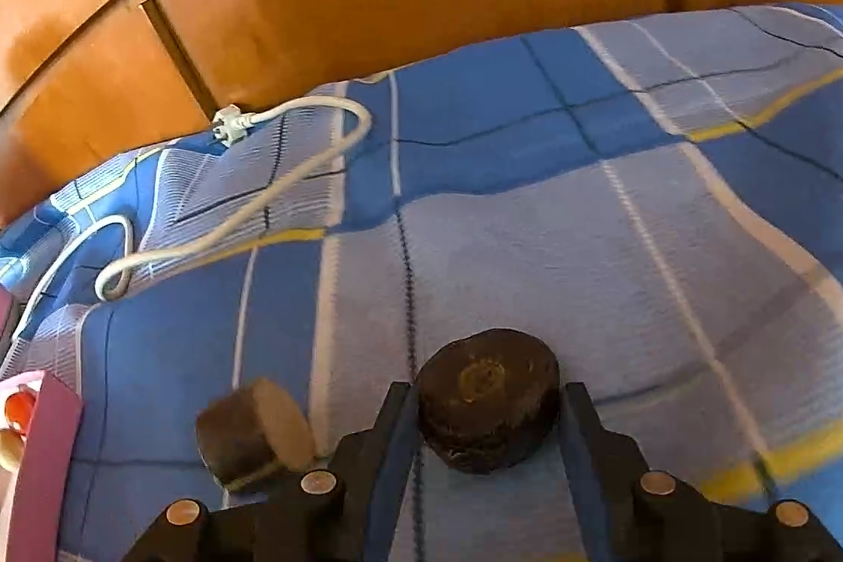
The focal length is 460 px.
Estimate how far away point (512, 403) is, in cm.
11.1
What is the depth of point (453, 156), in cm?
21.7
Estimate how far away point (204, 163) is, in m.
0.302
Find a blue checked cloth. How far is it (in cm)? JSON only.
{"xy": [807, 243], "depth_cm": 14.1}
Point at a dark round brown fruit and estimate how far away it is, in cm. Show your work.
Location: (489, 389)
Edge pixels: (482, 331), (497, 469)
Apparent span = √((497 - 482)² + (469 - 331)²) = 139 px
Actual span ≈ 3.8 cm
Depth = focal length × actual span / apparent span = 460 × 3.8 / 139 = 12.6 cm
